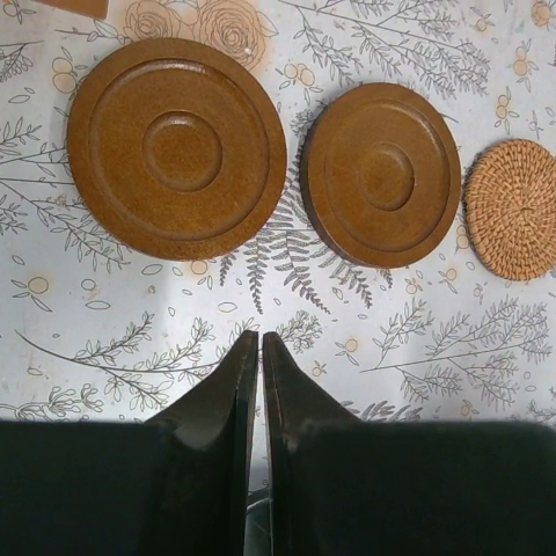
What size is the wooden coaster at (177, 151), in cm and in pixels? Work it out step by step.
True size ≈ 10.7 cm
Edge pixels: (176, 39), (176, 258)
Size in the image = 258 - 39 = 219 px
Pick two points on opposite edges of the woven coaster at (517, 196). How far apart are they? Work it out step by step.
True size ≈ 9.6 cm
Edge pixels: (518, 140), (518, 279)
Size in the image = 279 - 140 = 139 px
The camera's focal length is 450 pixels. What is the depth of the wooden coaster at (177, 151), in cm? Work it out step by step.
Depth = focal length · true size / size in the image = 450 · 10.7 / 219 = 22.0 cm
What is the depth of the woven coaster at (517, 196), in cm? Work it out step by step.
Depth = focal length · true size / size in the image = 450 · 9.6 / 139 = 31.1 cm
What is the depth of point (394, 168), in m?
0.27
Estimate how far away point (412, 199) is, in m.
0.28
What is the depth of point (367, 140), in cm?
26.4
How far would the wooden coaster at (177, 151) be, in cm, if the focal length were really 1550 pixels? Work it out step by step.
Depth = focal length · true size / size in the image = 1550 · 10.7 / 219 = 75.7 cm
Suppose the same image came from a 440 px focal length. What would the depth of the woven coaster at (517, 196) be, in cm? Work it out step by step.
Depth = focal length · true size / size in the image = 440 · 9.6 / 139 = 30.4 cm
